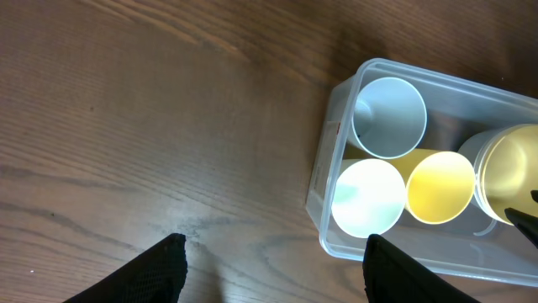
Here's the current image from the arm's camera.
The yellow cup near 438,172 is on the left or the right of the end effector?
Easy: right.
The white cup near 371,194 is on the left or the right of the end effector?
Easy: right.
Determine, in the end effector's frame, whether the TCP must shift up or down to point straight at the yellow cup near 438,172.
Shift down.
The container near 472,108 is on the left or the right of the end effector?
Easy: right.
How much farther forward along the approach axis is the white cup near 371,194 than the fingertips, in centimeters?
It's 15.0 centimeters.
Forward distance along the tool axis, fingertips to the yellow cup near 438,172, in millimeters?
173 millimeters more.
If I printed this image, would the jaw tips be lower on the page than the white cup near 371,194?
Yes.
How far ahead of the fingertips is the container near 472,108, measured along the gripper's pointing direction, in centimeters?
23.2 centimeters ahead.
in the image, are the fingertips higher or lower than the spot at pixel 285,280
In the image, the fingertips appear higher than the spot at pixel 285,280.
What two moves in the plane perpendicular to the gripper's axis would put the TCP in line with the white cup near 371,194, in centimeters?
You'd move 9.6 centimeters to the right and 8.2 centimeters down.
